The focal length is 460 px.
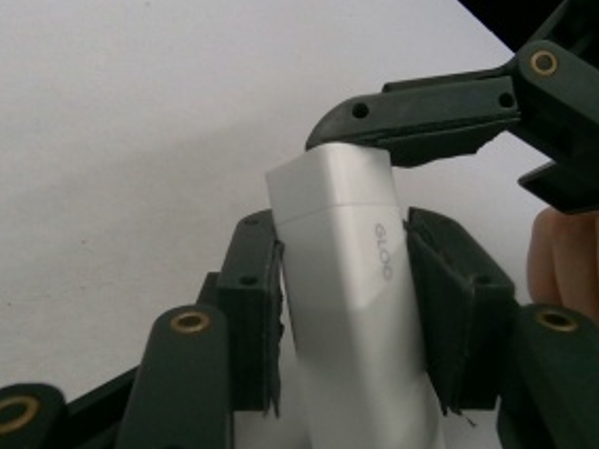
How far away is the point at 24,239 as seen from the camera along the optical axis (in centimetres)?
13.6

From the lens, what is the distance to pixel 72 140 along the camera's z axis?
16.2cm

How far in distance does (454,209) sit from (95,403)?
0.214m

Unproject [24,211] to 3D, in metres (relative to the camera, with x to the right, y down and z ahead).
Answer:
(-0.085, -0.004, 0.140)

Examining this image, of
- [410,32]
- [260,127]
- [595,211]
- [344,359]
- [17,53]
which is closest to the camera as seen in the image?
[344,359]

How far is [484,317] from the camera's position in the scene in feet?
0.230

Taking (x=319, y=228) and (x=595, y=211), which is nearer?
(x=319, y=228)

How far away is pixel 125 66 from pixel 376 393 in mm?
173

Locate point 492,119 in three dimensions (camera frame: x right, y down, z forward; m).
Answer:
(0.038, -0.021, 0.090)

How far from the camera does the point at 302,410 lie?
14.4 cm

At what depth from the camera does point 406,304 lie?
0.087 metres

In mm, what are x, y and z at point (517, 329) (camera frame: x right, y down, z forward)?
(32, 15, 67)

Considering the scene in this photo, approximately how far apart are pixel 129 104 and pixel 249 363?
0.469ft

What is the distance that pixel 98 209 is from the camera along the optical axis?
15.2 cm

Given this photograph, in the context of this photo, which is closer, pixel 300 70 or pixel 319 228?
pixel 319 228

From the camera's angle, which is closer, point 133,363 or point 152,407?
point 152,407

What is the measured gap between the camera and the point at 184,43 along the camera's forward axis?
0.220 metres

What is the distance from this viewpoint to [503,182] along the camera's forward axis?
0.283 meters

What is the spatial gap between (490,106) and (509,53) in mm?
385

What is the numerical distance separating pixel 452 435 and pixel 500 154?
0.198 m

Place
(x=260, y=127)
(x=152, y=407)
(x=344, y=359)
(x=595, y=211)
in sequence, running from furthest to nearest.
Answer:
(x=260, y=127), (x=595, y=211), (x=344, y=359), (x=152, y=407)

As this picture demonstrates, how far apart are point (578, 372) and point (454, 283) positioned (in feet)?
0.072

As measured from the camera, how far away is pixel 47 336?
0.125 m
